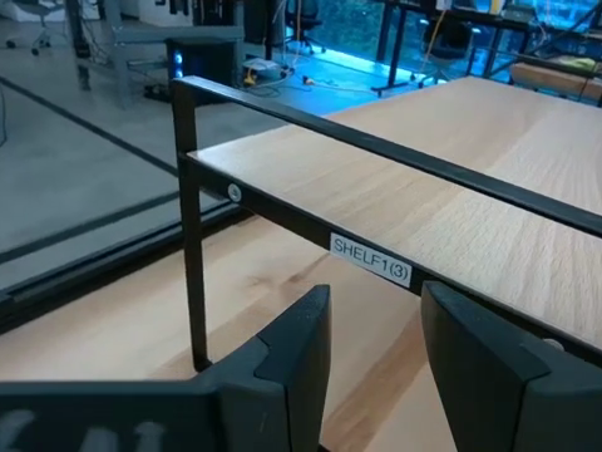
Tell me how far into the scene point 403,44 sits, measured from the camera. 12.0 feet.
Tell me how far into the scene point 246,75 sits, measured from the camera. 11.7 feet.
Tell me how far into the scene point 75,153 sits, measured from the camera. 7.7 feet.
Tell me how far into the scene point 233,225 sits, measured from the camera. 1.4 feet.
